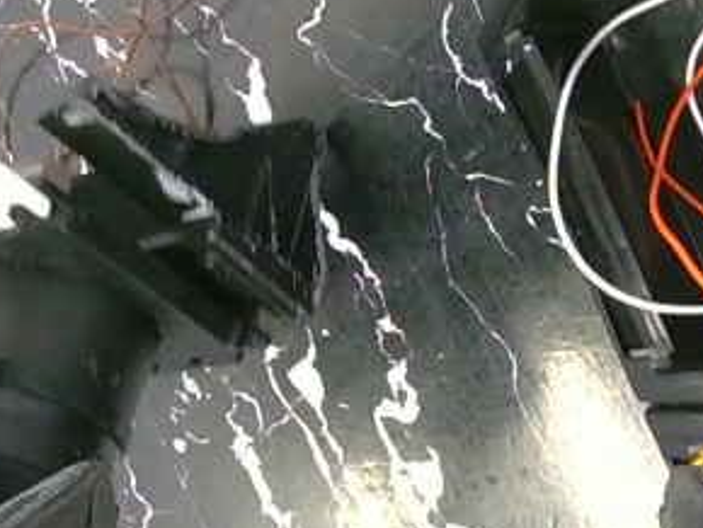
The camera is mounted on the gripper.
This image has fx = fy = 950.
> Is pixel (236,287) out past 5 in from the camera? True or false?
true
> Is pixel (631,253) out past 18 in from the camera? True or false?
false
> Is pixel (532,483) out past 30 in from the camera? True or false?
false
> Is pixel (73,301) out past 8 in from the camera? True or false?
true
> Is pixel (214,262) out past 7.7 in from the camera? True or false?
true
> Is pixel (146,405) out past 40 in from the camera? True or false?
false
